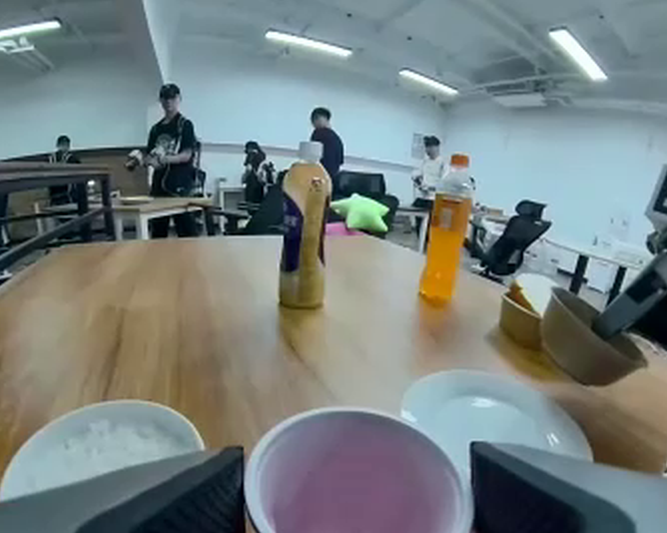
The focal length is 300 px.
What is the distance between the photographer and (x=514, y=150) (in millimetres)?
4911

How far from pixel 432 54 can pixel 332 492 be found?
246.24 inches

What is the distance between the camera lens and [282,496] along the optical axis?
8.6 centimetres

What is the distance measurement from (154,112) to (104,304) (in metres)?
5.580

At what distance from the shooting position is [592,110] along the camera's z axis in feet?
12.026

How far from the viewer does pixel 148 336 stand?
30.9cm

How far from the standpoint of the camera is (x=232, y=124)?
16.866ft

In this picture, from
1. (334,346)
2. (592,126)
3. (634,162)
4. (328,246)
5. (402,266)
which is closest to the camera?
(334,346)

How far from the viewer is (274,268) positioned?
607mm

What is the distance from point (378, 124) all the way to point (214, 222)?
15.484 ft

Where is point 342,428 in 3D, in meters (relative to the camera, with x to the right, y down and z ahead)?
(0.002, 0.057, 0.096)

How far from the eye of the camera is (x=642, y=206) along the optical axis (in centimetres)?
307.0

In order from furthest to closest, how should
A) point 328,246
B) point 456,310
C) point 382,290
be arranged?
point 328,246 → point 382,290 → point 456,310

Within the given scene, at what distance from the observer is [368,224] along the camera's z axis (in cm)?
173.1

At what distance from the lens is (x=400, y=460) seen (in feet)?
0.285

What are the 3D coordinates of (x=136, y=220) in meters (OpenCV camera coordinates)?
(-1.244, -0.312, 1.769)

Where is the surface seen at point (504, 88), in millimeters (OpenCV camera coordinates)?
(2973, -3322, 4606)

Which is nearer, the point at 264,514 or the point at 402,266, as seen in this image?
the point at 264,514

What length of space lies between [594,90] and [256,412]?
5.884m

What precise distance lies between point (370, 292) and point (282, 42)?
5.685 m

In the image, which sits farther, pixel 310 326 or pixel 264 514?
pixel 310 326

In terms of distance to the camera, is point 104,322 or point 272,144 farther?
point 272,144

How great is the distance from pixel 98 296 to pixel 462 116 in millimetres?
7123
